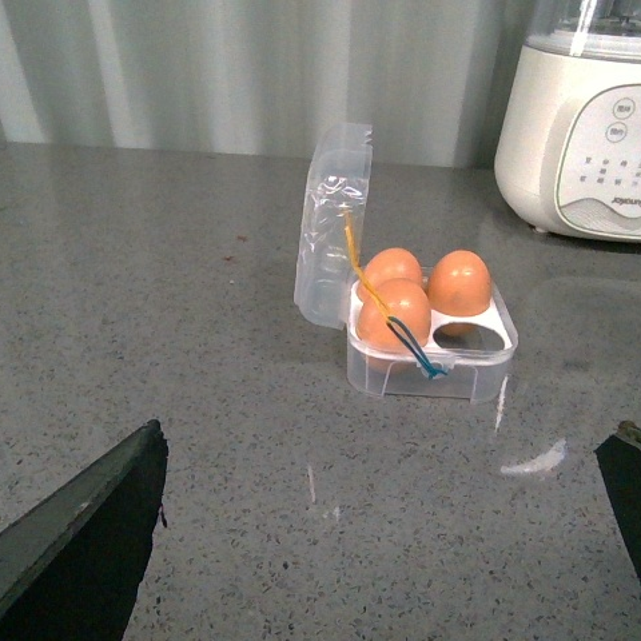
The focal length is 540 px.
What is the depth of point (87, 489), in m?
0.08
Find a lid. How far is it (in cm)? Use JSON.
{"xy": [338, 179], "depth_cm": 25.9}
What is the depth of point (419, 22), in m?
0.66
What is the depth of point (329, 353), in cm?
35.4
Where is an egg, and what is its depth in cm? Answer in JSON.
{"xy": [391, 263], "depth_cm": 34.2}
